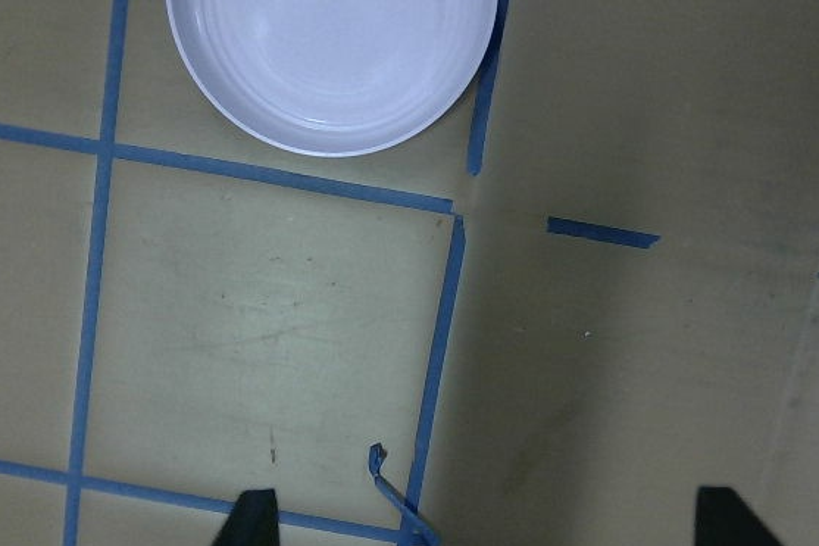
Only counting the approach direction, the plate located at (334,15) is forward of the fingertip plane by 28.7 centimetres.
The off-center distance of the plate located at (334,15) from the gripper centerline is 7.8 centimetres left.
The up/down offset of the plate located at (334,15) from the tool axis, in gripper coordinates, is 17.6 centimetres up.
